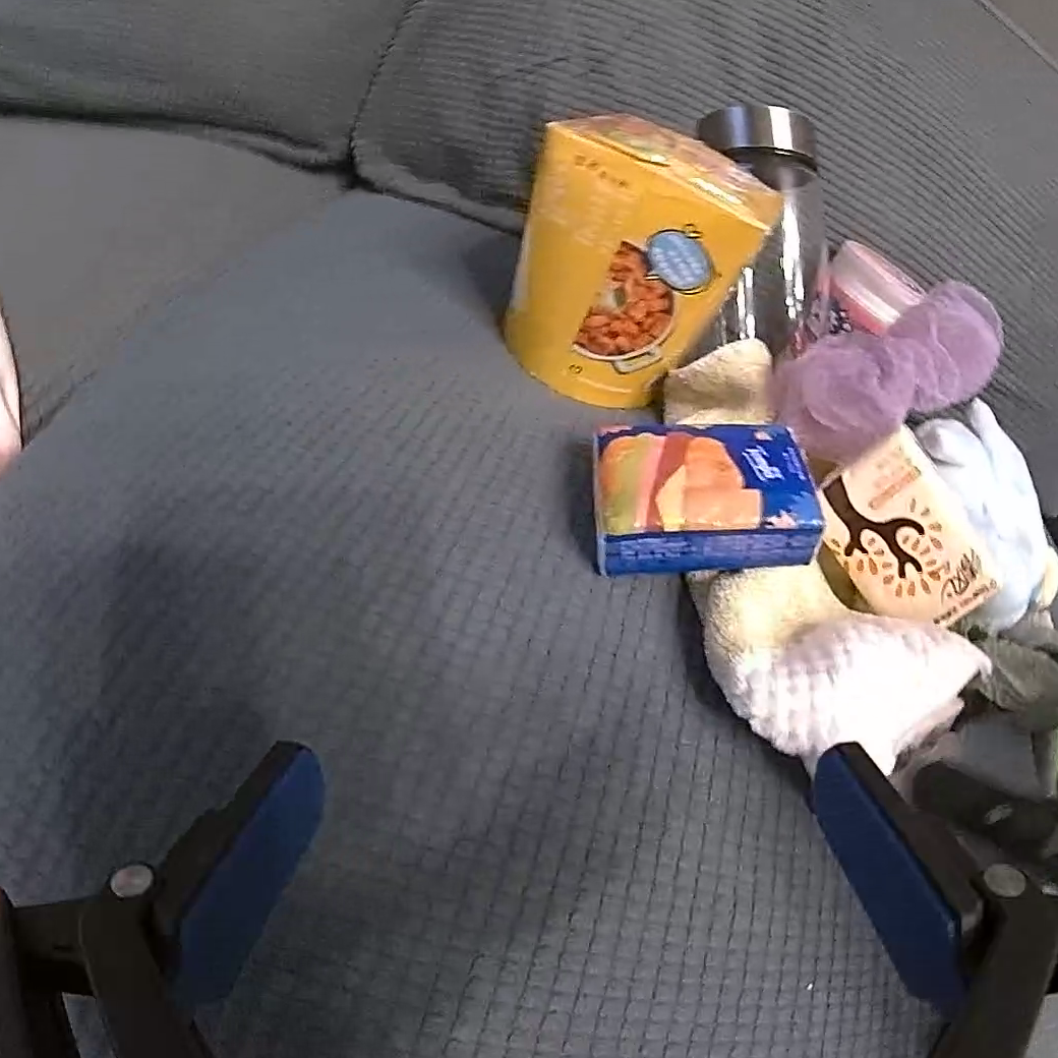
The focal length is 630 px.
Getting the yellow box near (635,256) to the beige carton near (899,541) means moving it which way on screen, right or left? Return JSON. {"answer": "right"}
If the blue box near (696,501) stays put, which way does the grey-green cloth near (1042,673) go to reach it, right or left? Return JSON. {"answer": "left"}
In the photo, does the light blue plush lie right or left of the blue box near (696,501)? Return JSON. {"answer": "right"}
